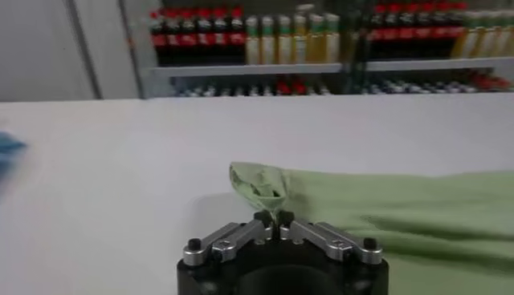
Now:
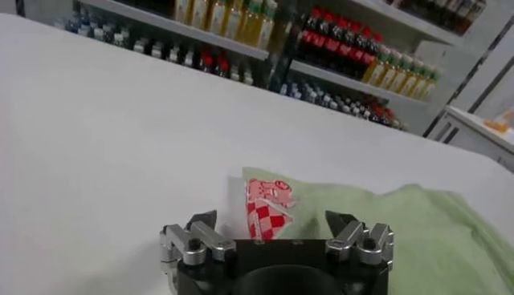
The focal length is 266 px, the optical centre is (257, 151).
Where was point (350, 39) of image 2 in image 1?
[425, 20]
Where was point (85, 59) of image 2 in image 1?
[210, 114]
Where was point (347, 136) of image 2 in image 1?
[464, 115]
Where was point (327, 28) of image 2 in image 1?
[395, 18]
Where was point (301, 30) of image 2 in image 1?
[368, 31]
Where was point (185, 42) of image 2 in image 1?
[261, 81]
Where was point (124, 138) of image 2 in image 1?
[265, 163]
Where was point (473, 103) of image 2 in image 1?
out of view
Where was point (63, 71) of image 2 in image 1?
[201, 126]
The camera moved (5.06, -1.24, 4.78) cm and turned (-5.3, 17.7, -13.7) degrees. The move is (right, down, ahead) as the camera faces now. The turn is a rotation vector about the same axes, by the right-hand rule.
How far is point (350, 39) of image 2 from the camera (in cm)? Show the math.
Same point in image 1: (425, 20)
Lens distortion: small
Corrected for the turn = (425, 20) rotated by (5.3, -17.7, 13.7) degrees = (356, 40)
Parallax in x = 356 − 350 = 6 px, too small to triangulate
Depth by eye ≈ 126.5 cm
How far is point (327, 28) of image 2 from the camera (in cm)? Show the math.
Same point in image 1: (395, 18)
Lens distortion: small
Corrected for the turn = (395, 18) rotated by (5.3, -17.7, 13.7) degrees = (334, 29)
Parallax in x = 334 − 327 = 7 px, too small to triangulate
Depth by eye ≈ 122.7 cm
